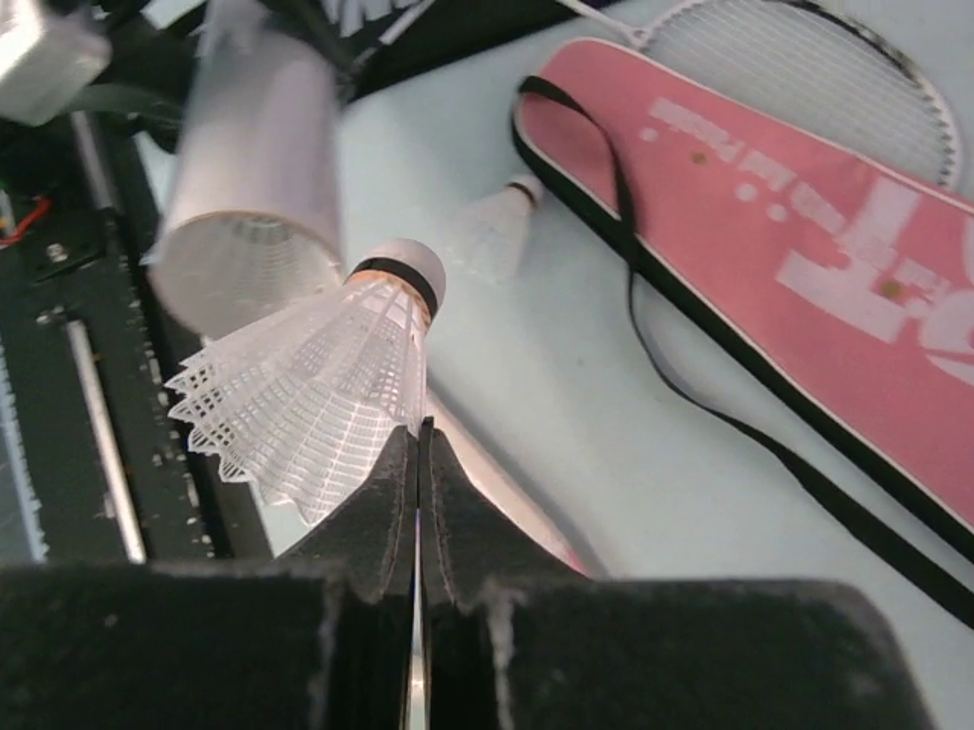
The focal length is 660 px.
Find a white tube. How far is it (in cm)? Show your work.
Pixel: (242, 257)
Opposite edges: (177, 155), (336, 195)
Size in pixels = √((336 − 177)² + (195 − 155)²) = 164 px
Real size ≈ 6.0 cm
Distance = focal length × real size / size in pixels = 660 × 6.0 / 164 = 24.1 cm
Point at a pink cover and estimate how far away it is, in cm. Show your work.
Pixel: (892, 292)
Opposite edges: (777, 368), (928, 184)
Size in pixels = √((928 − 777)² + (368 − 184)²) = 238 px
Real size ≈ 16.1 cm
Distance = focal length × real size / size in pixels = 660 × 16.1 / 238 = 44.6 cm
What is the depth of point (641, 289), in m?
0.460
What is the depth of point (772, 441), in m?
0.422
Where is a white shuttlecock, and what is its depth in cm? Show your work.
Pixel: (493, 224)
Opposite edges: (476, 273), (505, 186)
Size in pixels = √((505 − 476)² + (273 − 186)²) = 92 px
Real size ≈ 6.5 cm
Distance = focal length × real size / size in pixels = 660 × 6.5 / 92 = 46.6 cm
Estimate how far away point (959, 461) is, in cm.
39.4
